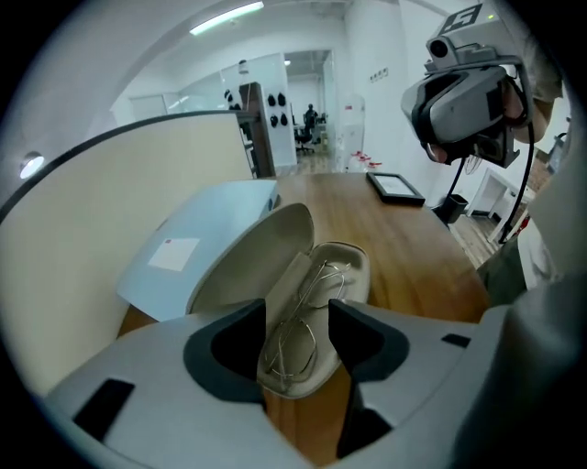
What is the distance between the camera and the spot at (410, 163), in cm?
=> about 103.4 cm
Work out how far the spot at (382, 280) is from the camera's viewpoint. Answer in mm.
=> about 161 mm
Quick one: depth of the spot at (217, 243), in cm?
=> about 17.9 cm
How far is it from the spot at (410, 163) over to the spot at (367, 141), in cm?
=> about 84.3 cm
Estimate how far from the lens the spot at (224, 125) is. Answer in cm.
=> about 43.1 cm
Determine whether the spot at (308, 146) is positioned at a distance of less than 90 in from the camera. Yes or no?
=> no
